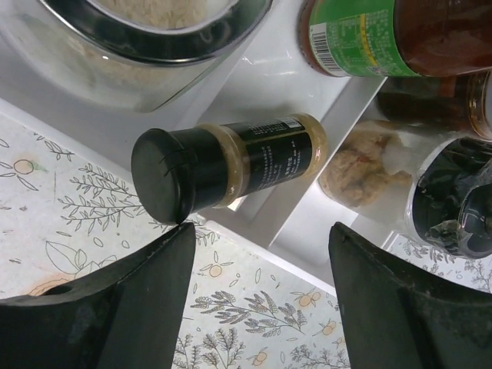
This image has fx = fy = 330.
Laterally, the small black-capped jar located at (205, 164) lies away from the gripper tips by 0.02 m left.
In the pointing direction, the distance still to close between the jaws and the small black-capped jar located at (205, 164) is 0.01 m.
